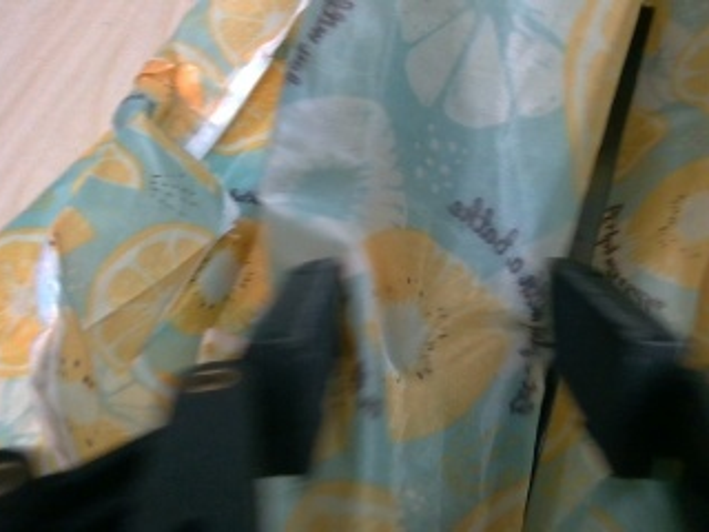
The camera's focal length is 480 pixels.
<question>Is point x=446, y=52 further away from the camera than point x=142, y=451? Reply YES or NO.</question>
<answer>YES</answer>
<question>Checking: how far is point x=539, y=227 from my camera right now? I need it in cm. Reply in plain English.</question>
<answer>Depth: 12.0 centimeters.</answer>
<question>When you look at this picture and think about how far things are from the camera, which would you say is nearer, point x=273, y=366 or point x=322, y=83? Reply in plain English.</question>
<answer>That would be point x=273, y=366.</answer>
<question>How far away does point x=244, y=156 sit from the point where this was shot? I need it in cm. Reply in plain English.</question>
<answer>It's 19.4 centimeters away.</answer>
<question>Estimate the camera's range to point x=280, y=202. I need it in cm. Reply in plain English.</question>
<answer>Somewhere near 14.3 centimeters.</answer>
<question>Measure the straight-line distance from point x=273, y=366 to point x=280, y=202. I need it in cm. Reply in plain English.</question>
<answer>I get 7.5 centimeters.</answer>
